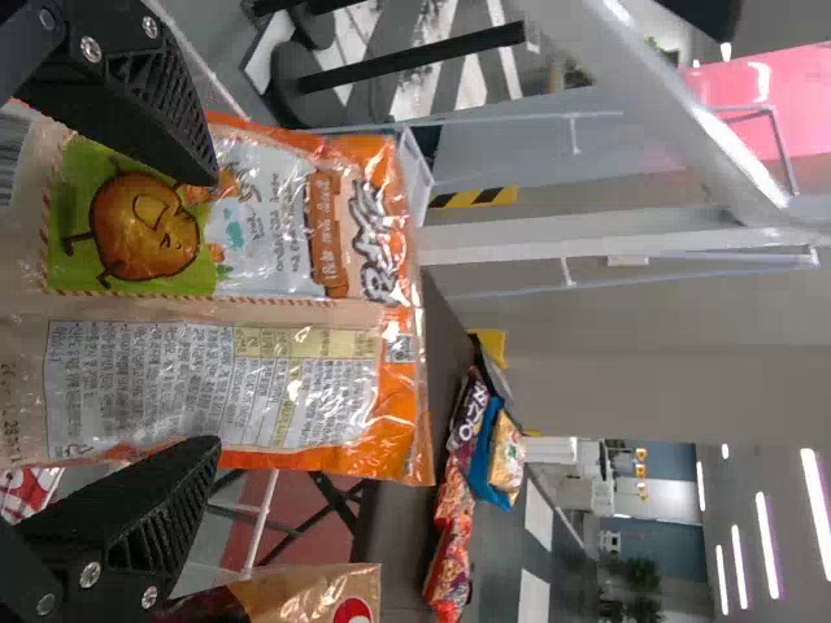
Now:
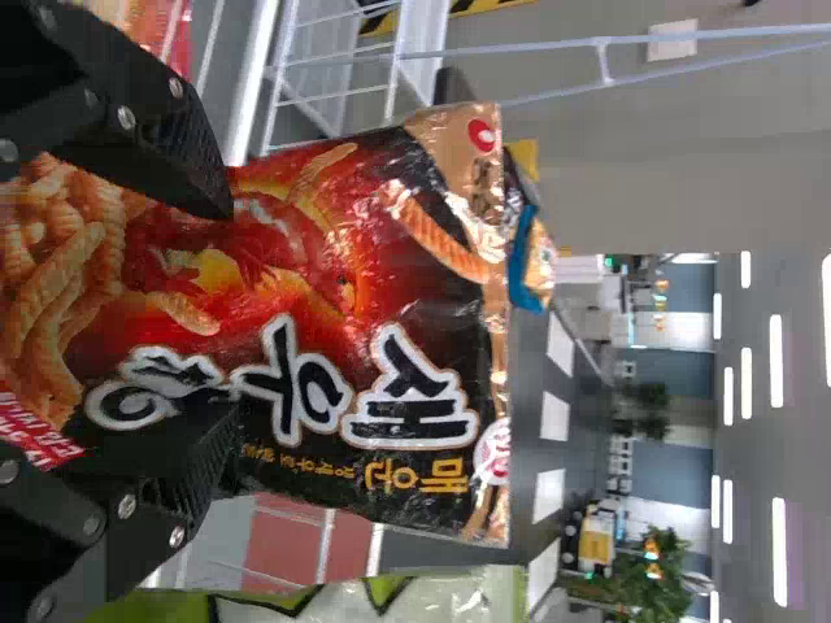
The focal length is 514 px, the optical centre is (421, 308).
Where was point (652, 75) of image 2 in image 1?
[611, 283]
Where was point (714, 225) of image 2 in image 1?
[683, 417]
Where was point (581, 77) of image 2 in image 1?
[546, 277]
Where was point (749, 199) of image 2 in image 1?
[714, 397]
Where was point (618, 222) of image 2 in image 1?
[588, 409]
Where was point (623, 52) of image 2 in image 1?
[584, 262]
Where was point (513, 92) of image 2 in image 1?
[483, 285]
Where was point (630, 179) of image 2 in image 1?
[597, 373]
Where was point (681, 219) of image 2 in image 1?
[650, 411]
